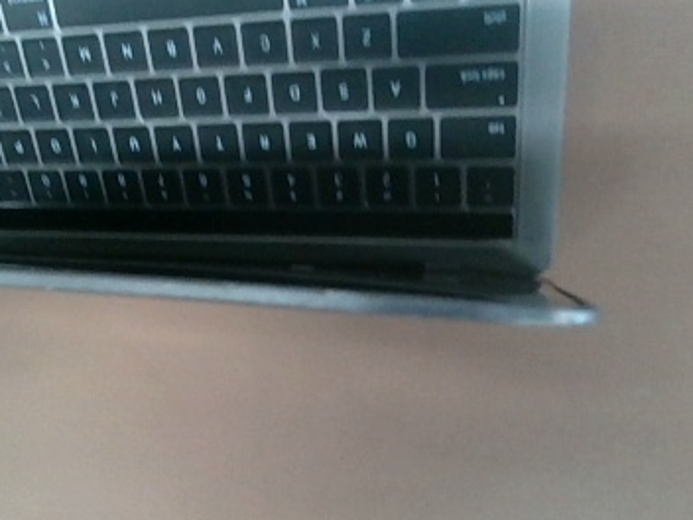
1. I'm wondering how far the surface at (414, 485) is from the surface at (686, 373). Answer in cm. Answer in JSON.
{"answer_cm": 13.1}
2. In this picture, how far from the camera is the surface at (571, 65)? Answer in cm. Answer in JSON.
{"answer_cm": 26.8}
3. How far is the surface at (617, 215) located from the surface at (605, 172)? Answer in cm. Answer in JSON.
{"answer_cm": 1.7}
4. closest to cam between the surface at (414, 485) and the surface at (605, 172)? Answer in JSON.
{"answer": "surface at (605, 172)"}
